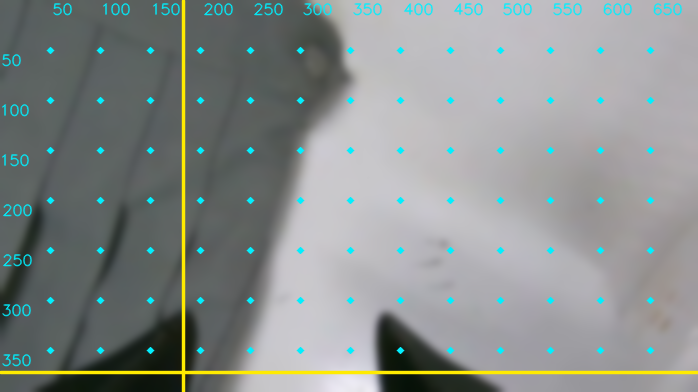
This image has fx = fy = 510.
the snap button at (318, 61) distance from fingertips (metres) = 0.140
